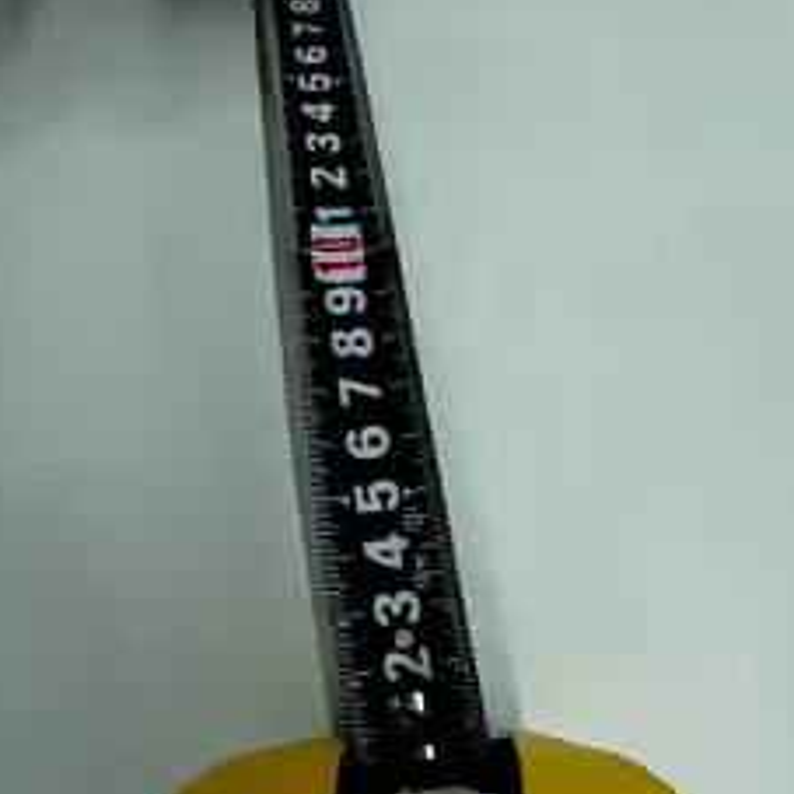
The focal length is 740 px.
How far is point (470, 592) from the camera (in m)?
0.13
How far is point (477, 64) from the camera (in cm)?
16.9
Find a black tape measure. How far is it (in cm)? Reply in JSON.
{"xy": [379, 536], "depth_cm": 11.4}
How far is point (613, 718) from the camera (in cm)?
12.2
